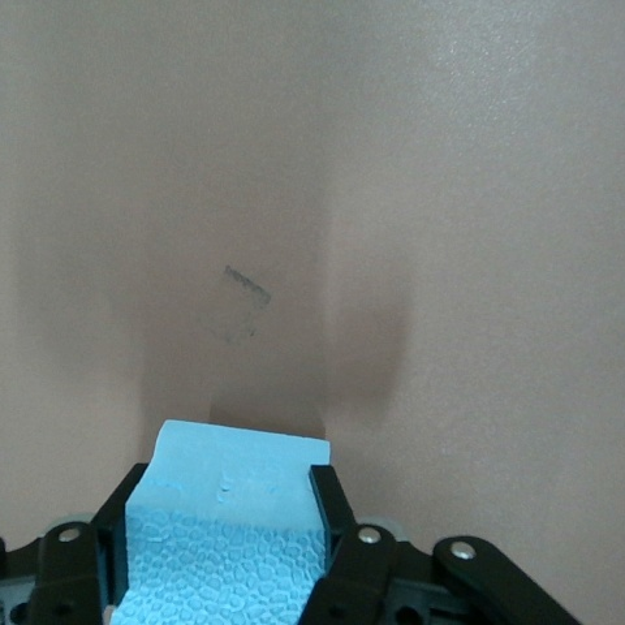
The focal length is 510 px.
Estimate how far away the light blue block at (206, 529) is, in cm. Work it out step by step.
Physical size ≈ 5.1 cm
Opposite edges: (126, 520), (323, 544)
Apparent size = sqrt((323 - 126)^2 + (544 - 520)^2) = 198 px
Depth = focal length * physical size / apparent size = 510 * 5.1 / 198 = 13.1 cm
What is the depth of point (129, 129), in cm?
18.4
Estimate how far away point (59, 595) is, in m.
0.09
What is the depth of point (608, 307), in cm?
16.8
